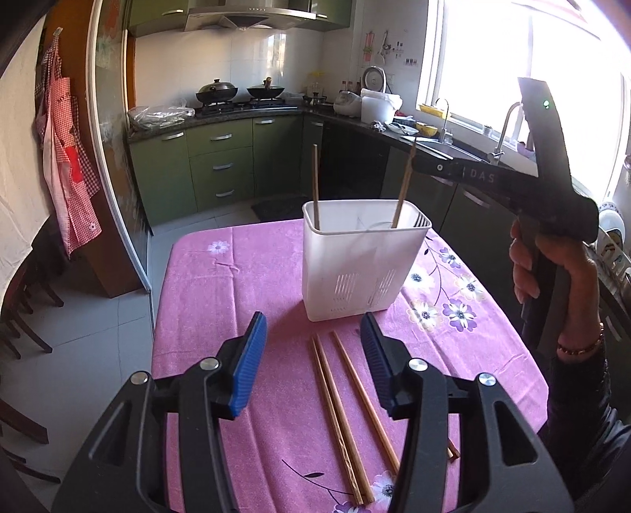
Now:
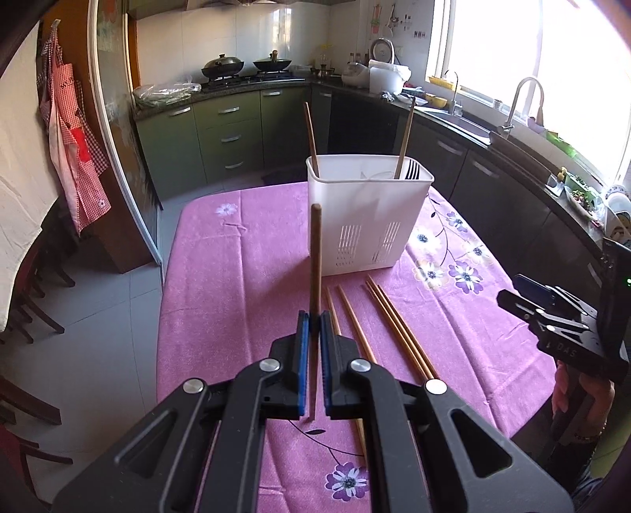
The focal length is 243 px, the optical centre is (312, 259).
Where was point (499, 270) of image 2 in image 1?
[493, 305]
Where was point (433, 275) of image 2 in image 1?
[427, 316]
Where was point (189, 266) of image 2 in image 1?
[181, 307]
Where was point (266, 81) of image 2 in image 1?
[258, 109]
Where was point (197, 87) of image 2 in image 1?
[191, 112]
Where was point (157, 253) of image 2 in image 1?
[147, 281]
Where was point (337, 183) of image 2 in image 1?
[336, 235]
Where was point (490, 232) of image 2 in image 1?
[481, 262]
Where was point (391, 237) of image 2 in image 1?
[387, 283]
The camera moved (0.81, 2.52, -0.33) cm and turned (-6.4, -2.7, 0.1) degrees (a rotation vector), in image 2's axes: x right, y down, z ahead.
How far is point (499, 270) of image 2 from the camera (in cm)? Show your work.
Same point in image 1: (493, 305)
Lens distortion: too large to triangulate
Depth ~ 36.7 cm
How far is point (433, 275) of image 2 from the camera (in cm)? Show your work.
Same point in image 1: (427, 316)
Lens distortion: too large to triangulate
Depth ~ 35.6 cm
